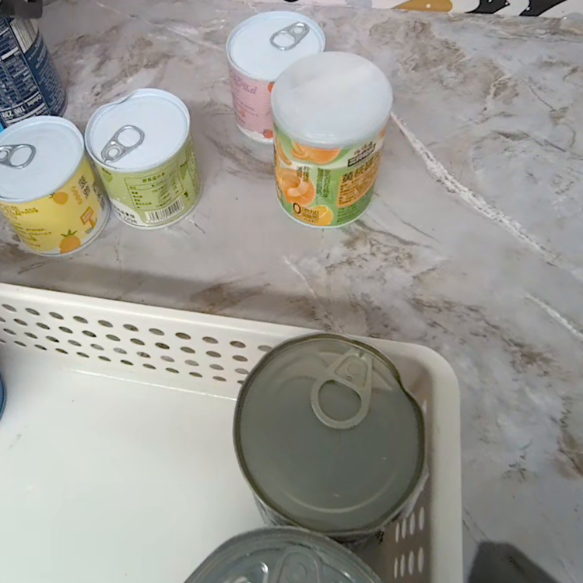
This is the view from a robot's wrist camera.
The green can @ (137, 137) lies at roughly 37 centimetres from the camera.
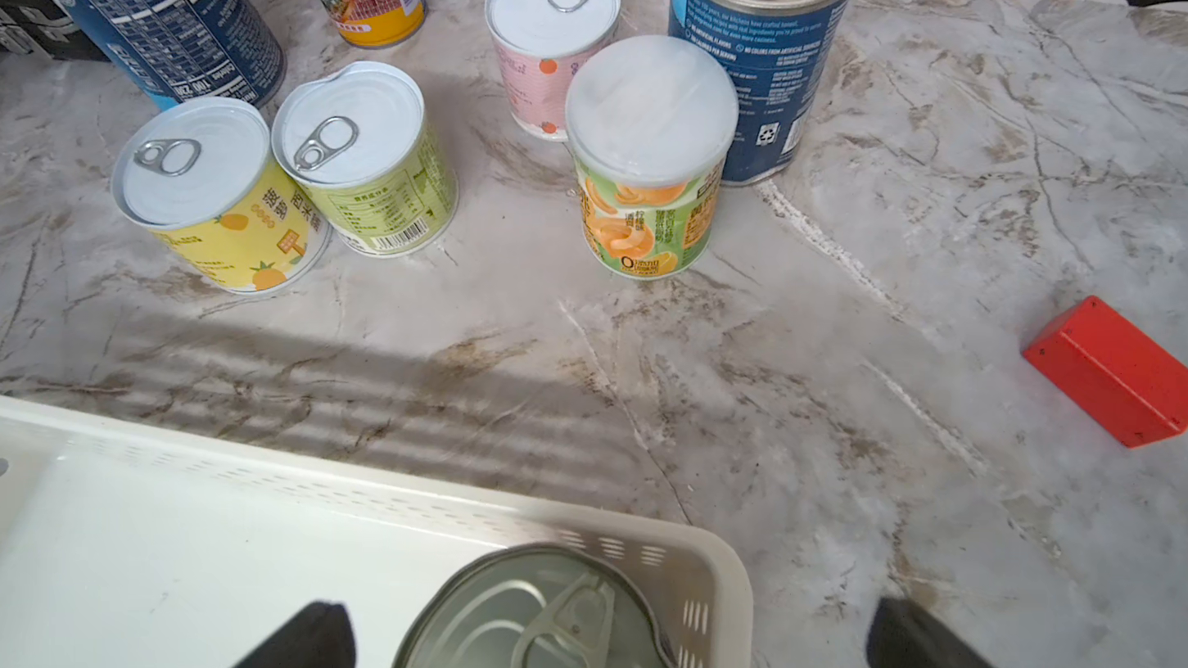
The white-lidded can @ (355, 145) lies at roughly 27 centimetres from the camera.
